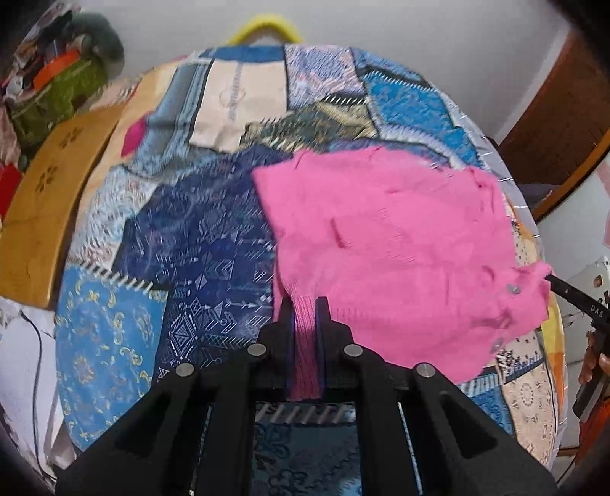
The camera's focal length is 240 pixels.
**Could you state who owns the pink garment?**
The photo does not show who owns the pink garment.

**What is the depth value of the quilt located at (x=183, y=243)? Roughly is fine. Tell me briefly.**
Approximately 21 centimeters.

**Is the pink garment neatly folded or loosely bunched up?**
The pink garment is loosely bunched up.

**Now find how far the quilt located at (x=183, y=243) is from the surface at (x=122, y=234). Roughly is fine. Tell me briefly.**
approx 8 centimeters

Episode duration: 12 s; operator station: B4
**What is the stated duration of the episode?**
12 s

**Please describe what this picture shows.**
A black two-jawed gripper holds part of a pink garment lying on a patchwork-patterned cover, while a second black tool reaches in from the right, with a wooden panel and assorted items in the background.

